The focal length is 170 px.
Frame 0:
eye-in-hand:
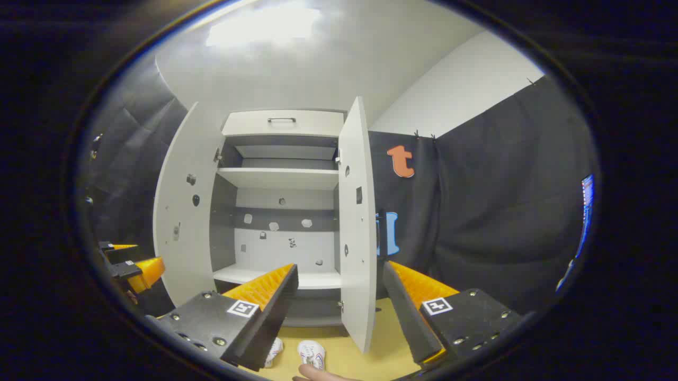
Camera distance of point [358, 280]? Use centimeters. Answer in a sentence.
As far as I can tell, point [358, 280] is 32.8cm from the camera.
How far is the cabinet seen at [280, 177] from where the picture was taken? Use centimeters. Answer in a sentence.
The camera sees the cabinet seen at [280, 177] at a depth of 64.8cm.
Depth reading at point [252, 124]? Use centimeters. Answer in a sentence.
Seen from the camera, point [252, 124] lies at a depth of 58.2cm.
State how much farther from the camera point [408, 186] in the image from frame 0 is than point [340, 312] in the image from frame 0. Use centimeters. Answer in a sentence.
Point [408, 186] in the image from frame 0 sits deeper in the scene than point [340, 312] in the image from frame 0, by 57.4cm.
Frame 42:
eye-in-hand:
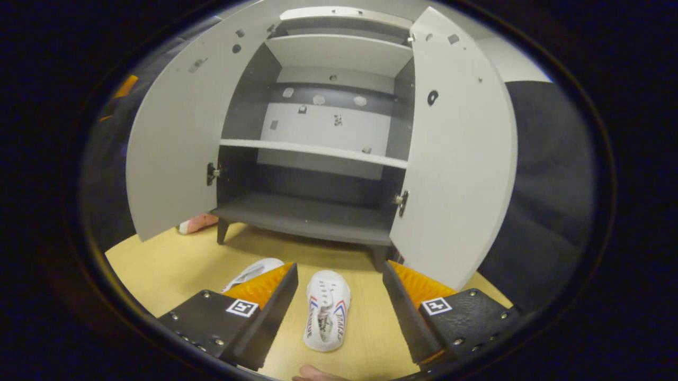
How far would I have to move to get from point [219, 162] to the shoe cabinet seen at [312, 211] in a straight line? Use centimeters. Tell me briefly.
Straight-line distance, point [219, 162] to the shoe cabinet seen at [312, 211]: 30.3cm.
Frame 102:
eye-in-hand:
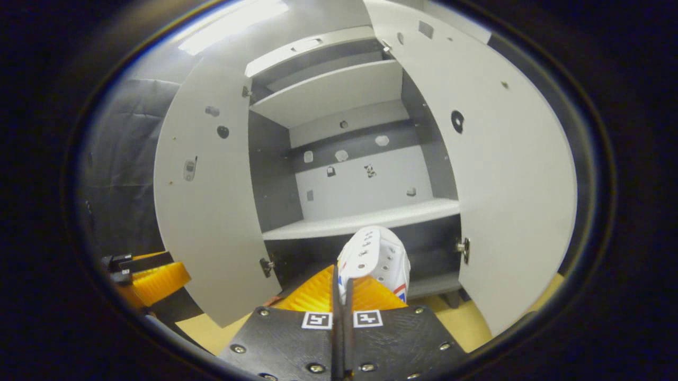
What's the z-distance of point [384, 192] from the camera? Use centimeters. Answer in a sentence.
Along the camera's viewing axis, point [384, 192] is 58.1cm out.
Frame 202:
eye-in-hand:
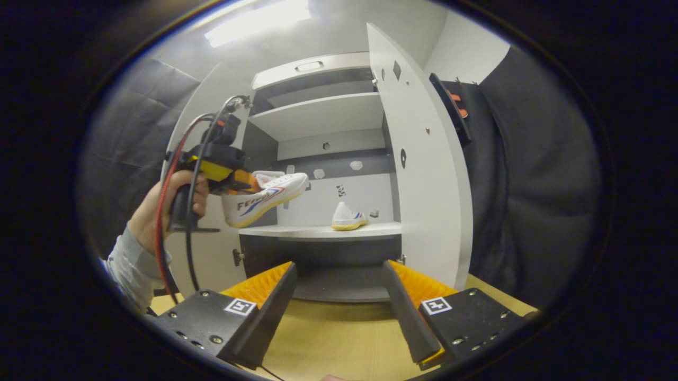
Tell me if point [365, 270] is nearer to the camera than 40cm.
No
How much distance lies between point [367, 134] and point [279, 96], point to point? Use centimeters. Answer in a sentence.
The straight-line distance between point [367, 134] and point [279, 96] is 44.1cm.
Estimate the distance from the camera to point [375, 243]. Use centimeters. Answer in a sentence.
The camera sees point [375, 243] at a depth of 59.9cm.
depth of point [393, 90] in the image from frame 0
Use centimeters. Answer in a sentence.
In camera coordinates, point [393, 90] in the image from frame 0 has a depth of 183.6cm.
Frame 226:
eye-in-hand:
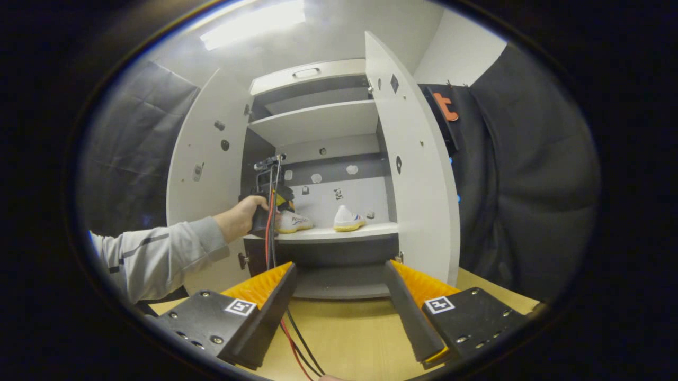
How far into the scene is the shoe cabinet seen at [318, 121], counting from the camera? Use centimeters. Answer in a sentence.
The depth of the shoe cabinet seen at [318, 121] is 59.9cm.
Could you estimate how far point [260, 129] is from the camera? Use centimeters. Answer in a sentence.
Seen from the camera, point [260, 129] lies at a depth of 58.5cm.
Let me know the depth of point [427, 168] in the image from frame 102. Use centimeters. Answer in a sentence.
Point [427, 168] in the image from frame 102 appears at a camera distance of 52.4cm.
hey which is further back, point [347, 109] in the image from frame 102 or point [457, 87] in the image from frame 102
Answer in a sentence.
Checking point [347, 109] in the image from frame 102 against point [457, 87] in the image from frame 102, the farther from the camera turns out to be point [347, 109] in the image from frame 102.
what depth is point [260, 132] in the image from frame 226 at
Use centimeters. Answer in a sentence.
From the lens, point [260, 132] in the image from frame 226 is about 60.7cm away.
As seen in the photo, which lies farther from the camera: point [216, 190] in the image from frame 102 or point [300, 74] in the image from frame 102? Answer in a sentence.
Given point [216, 190] in the image from frame 102 and point [300, 74] in the image from frame 102, the farther one from the lens is point [300, 74] in the image from frame 102.
